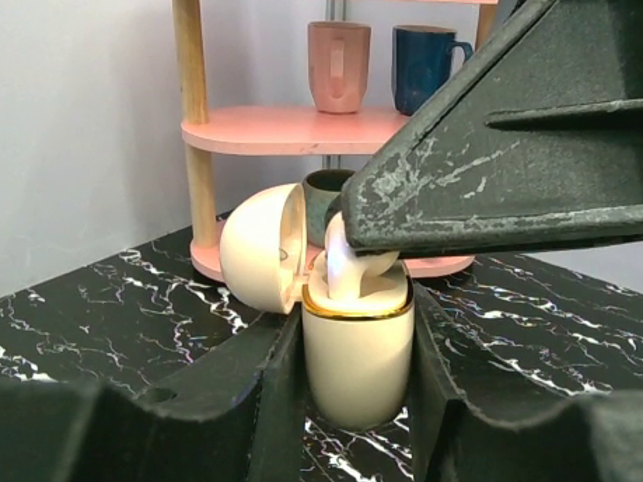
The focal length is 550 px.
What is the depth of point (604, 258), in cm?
81.0
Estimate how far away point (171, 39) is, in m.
0.73
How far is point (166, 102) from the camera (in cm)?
75.1
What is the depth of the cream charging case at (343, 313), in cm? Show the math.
True size: about 4.9 cm
Endpoints: (256, 195), (404, 395)
Apparent size = sqrt((404 - 256)^2 + (395 - 195)^2) = 249 px
Distance from the camera = focal length * true size / apparent size = 550 * 4.9 / 249 = 10.8 cm
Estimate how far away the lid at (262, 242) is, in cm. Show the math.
True size: about 2.3 cm
Endpoints: (262, 191), (262, 310)
Apparent size = 310 - 191 = 119 px
Distance from the camera = focal length * true size / apparent size = 550 * 2.3 / 119 = 10.6 cm
